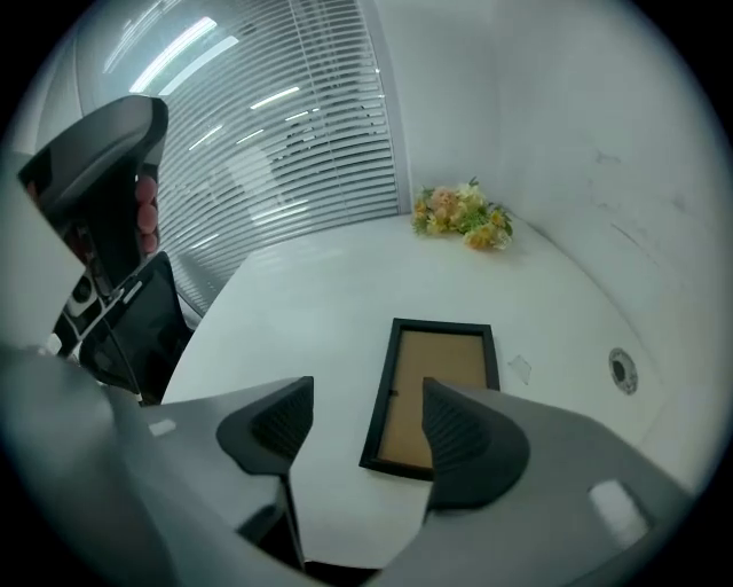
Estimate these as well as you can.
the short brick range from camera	Short brick not found
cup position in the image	Cup not found
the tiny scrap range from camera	6in
